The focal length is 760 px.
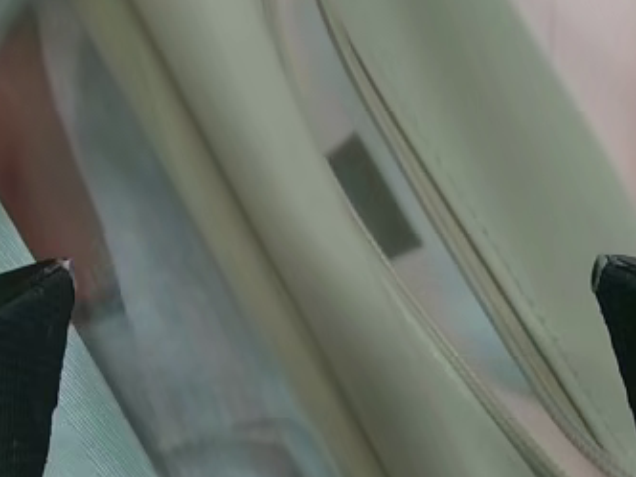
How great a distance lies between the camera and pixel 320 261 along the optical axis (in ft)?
0.318

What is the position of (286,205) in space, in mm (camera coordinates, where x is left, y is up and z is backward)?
(4, 4, -96)

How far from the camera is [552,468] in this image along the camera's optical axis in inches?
4.17

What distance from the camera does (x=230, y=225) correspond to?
102 mm

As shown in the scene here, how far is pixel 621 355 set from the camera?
0.100 meters

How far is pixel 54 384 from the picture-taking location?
0.092 meters

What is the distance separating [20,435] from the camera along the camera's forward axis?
81mm

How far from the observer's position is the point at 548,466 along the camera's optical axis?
10.6cm

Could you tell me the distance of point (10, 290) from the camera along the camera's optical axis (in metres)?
0.082

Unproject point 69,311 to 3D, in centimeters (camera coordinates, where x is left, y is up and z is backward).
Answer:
(3.2, -0.9, -9.5)

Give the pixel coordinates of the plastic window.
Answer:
(140, 374)
